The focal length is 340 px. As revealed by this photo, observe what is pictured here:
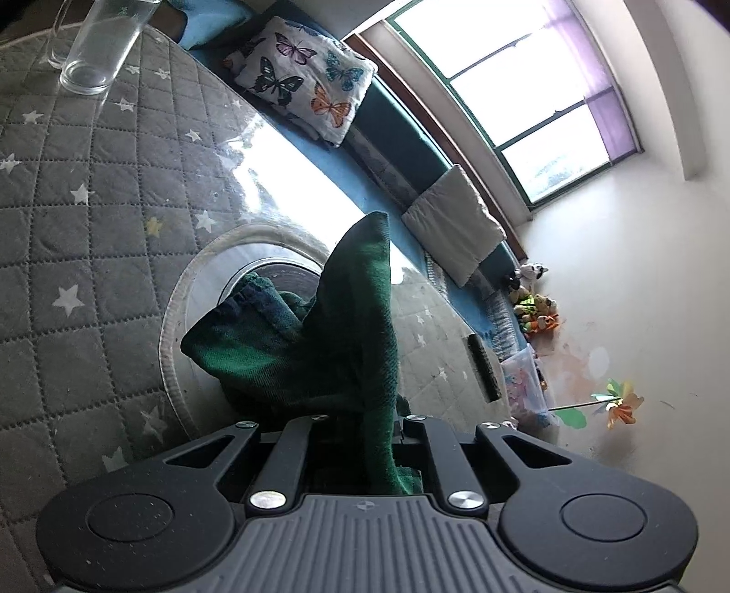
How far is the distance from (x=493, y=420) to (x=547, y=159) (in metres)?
2.704

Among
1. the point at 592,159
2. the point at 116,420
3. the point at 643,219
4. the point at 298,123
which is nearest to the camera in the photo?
the point at 116,420

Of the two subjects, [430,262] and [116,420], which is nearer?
[116,420]

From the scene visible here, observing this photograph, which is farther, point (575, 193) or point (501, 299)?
point (575, 193)

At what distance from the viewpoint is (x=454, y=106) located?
6.973 feet

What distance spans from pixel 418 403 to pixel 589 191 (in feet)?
9.647

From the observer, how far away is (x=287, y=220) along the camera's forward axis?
41.4 cm

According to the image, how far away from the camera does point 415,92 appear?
2.071 metres

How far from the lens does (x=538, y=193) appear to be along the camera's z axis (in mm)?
2665

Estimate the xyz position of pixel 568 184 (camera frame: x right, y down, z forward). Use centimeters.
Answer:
(184.0, -122.6, 252.1)

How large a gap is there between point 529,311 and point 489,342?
1.330ft

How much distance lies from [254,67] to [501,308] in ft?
6.567

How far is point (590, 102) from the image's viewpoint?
75.36 inches

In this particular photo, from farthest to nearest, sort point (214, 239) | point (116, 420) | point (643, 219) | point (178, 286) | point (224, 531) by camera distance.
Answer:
point (643, 219) → point (214, 239) → point (178, 286) → point (116, 420) → point (224, 531)

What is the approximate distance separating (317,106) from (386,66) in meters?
0.863

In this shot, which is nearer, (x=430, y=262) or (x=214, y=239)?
(x=214, y=239)

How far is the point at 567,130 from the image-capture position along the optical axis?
2176 mm

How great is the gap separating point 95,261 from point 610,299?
2.413m

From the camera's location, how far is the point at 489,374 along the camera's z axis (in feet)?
2.422

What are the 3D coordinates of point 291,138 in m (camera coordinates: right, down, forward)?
(-0.316, -0.750, 1.243)

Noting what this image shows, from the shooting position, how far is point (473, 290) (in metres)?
2.247

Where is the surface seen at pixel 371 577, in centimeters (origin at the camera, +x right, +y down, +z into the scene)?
(0.1, 4.3, 4.4)

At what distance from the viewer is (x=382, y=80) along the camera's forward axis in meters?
1.762
